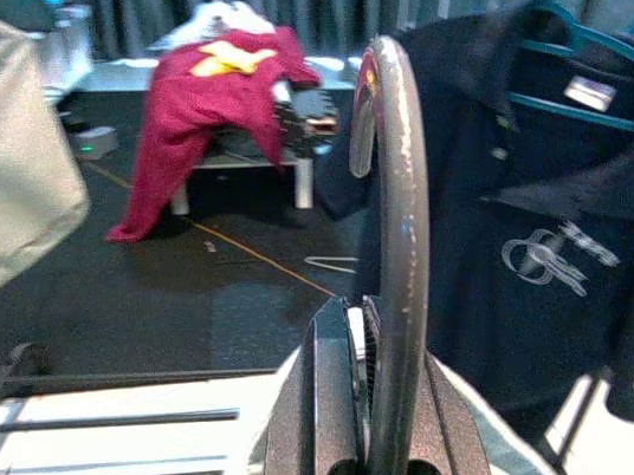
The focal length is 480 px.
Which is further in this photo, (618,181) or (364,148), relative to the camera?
(618,181)

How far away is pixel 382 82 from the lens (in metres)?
0.07

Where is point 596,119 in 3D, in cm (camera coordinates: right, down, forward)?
(25.0, -10.5, 42.9)

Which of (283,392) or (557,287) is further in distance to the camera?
(557,287)

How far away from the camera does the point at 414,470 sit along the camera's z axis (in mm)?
68

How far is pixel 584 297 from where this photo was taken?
49.7cm

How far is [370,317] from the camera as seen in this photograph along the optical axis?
0.310 feet

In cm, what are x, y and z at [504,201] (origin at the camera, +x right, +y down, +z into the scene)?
(18.8, -3.6, 48.2)

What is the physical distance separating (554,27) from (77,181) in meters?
0.50

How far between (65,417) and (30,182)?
684mm

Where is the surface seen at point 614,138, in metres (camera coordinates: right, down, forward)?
(0.268, -0.089, 0.432)

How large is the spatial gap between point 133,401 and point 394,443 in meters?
1.07

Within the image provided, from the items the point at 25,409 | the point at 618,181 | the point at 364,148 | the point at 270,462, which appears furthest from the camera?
the point at 25,409

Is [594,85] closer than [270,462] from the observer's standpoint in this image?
No

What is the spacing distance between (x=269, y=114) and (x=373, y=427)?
139.9cm

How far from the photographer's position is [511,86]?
444 millimetres

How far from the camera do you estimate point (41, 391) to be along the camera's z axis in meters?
1.02

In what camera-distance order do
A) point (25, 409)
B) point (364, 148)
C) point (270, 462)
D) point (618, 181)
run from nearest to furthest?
1. point (270, 462)
2. point (364, 148)
3. point (618, 181)
4. point (25, 409)

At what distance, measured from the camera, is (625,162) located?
1.369 feet

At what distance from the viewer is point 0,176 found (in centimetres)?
46.4

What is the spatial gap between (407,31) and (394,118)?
1.557ft

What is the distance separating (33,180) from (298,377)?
0.50 meters

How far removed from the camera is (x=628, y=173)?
0.42 meters
